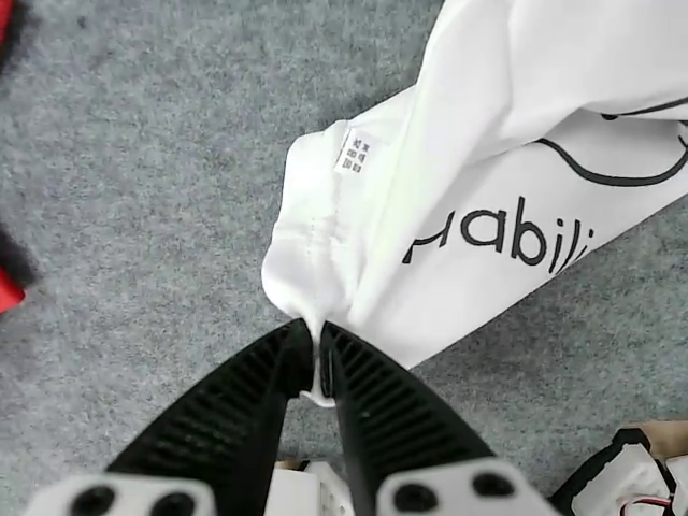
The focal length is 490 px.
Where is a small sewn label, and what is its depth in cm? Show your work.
Location: (357, 147)
Endpoints: (348, 171), (363, 133)
Span in the image = √((363 - 348)² + (171 - 133)²) = 41 px
Real span ≈ 1.4 cm
Distance = focal length · real span / span in the image = 490 · 1.4 / 41 = 16.7 cm
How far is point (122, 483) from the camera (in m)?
0.073
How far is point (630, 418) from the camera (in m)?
0.266
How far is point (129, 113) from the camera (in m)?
0.209
